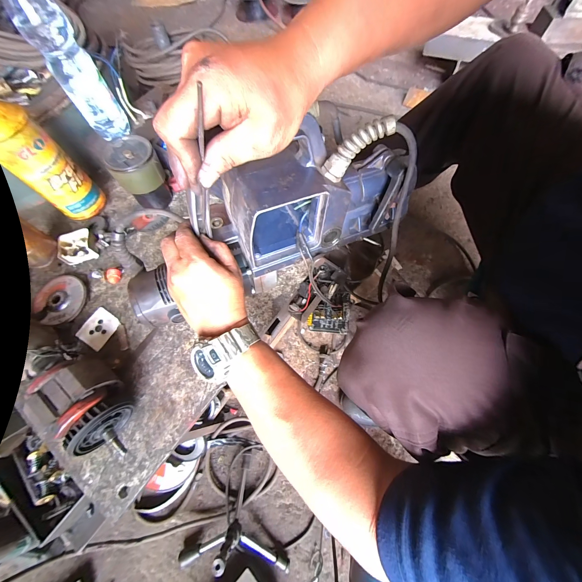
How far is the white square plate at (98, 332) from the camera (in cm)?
43.5
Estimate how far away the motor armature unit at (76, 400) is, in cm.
33.8
